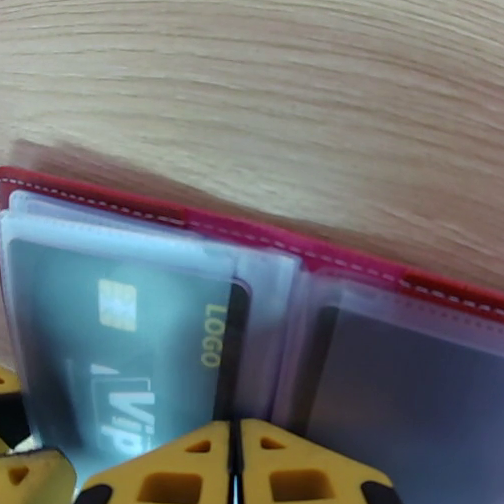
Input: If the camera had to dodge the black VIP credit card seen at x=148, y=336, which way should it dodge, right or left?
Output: right
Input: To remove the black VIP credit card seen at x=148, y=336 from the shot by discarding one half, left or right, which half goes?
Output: left
